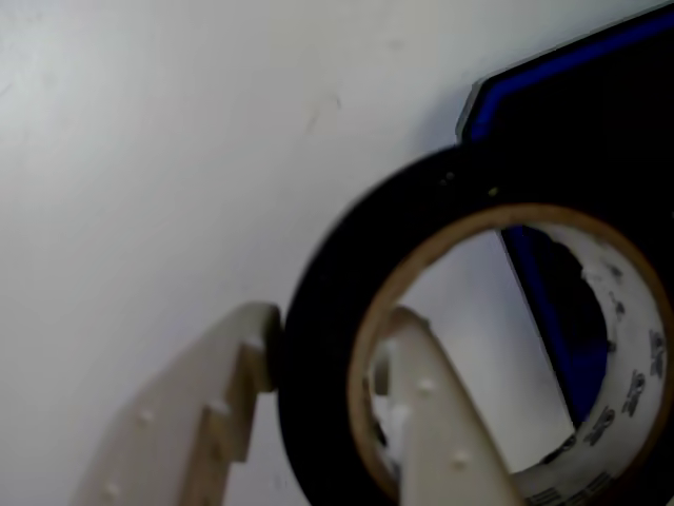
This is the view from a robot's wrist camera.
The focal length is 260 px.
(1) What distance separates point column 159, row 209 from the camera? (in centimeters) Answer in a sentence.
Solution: The distance between the lens and point column 159, row 209 is 14.5 centimetres.
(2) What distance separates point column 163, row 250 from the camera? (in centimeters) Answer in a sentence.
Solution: The distance between the lens and point column 163, row 250 is 15.1 centimetres.
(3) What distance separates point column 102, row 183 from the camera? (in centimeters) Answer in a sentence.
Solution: The distance between the lens and point column 102, row 183 is 14.2 centimetres.
